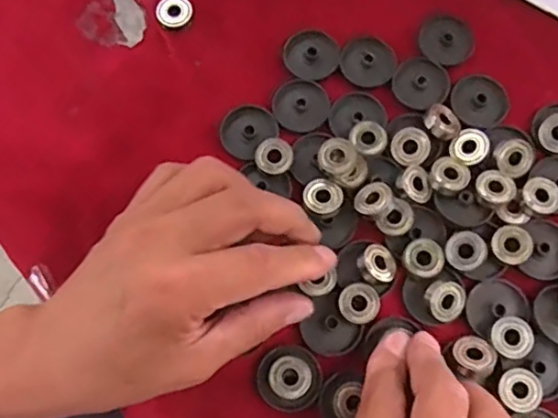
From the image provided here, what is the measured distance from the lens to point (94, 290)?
26.3 cm

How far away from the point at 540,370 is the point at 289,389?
0.130 meters

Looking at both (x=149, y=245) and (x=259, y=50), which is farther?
(x=259, y=50)

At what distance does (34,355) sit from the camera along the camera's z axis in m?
0.262

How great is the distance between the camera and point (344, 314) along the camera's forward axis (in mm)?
319

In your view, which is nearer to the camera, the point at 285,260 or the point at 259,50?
the point at 285,260

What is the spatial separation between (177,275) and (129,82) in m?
0.174

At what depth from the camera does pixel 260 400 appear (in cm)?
31.2

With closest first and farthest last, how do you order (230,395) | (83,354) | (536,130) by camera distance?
(83,354) → (230,395) → (536,130)

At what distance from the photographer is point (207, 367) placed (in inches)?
10.74

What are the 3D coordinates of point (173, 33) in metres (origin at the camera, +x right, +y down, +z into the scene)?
(-0.065, -0.108, 0.379)

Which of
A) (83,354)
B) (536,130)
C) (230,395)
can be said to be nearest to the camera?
(83,354)

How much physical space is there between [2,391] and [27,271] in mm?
93

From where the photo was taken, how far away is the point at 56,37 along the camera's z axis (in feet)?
1.243

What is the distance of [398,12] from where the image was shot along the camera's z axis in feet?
1.239

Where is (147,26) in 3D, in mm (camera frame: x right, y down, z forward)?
(-81, -113, 381)

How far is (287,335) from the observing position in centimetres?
32.1

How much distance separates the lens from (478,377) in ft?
1.009

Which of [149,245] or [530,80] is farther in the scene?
[530,80]

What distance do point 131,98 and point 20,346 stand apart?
16.5 cm

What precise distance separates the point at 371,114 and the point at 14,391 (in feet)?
0.782

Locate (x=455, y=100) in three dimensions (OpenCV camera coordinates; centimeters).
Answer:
(10.5, -6.4, 36.5)

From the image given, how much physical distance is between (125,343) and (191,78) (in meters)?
0.188
